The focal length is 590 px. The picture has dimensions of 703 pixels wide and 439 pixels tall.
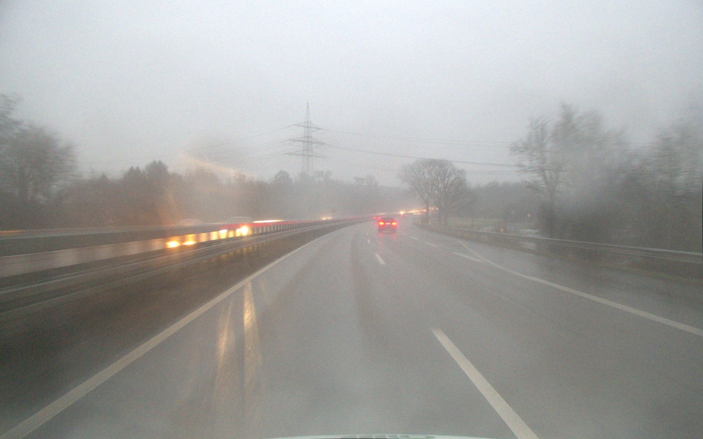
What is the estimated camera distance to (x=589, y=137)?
30635 mm

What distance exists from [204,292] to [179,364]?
5501 millimetres

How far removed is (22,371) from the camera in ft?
17.9

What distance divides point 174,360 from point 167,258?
693 cm

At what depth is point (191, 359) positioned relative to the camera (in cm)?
623

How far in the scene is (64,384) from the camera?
539 centimetres

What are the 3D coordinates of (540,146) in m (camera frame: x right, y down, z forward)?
(11.88, -4.30, 38.39)

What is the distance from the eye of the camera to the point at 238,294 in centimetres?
1168

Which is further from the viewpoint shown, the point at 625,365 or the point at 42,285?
the point at 42,285

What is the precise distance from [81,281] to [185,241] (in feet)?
21.1

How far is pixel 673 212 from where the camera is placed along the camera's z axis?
27734 millimetres

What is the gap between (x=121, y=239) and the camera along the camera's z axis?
9617mm

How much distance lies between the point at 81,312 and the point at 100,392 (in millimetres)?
4728

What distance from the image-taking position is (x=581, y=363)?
636 cm

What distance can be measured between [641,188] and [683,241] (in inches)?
275

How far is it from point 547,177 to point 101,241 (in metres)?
34.3

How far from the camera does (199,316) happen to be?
9.13m

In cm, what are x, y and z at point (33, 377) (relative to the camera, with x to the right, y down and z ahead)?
(-296, 141, 541)

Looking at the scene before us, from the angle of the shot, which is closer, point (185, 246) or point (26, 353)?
point (26, 353)

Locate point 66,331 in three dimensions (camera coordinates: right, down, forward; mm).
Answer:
(-3656, 1388, 7445)

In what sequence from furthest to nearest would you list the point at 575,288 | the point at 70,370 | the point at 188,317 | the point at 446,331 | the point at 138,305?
the point at 575,288, the point at 138,305, the point at 188,317, the point at 446,331, the point at 70,370

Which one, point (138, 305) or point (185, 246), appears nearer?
point (138, 305)

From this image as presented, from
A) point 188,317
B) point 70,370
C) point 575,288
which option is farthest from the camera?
point 575,288
